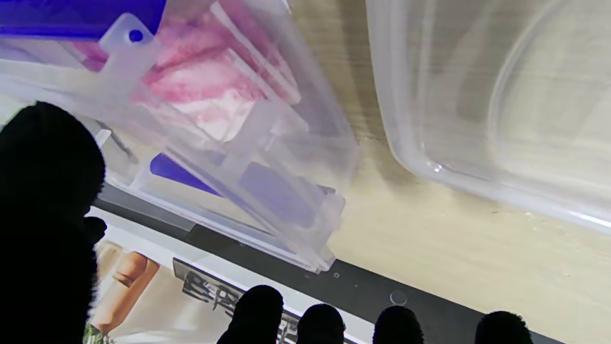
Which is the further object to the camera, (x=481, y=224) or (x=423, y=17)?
(x=481, y=224)

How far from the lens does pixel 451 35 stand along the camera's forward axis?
11.7 centimetres

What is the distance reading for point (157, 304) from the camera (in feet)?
1.97

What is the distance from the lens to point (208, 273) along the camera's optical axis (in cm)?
60.2

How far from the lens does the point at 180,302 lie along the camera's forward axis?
0.59 metres

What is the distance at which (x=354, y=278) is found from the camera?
1.689 ft

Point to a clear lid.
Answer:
[518, 76]

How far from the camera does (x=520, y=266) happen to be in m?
0.25

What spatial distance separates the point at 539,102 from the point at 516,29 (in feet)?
0.10

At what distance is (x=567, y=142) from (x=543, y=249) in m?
0.11

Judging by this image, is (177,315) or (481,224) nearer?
(481,224)

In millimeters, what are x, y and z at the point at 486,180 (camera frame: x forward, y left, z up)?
(173, -77, -4)

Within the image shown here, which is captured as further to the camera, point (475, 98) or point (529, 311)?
point (529, 311)

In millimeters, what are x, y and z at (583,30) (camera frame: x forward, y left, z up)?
(100, -67, 34)

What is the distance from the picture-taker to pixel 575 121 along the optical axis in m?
0.13

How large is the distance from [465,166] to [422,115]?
0.04m

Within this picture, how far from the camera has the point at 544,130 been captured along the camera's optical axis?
136 mm

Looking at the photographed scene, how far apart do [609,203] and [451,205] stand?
0.07 m
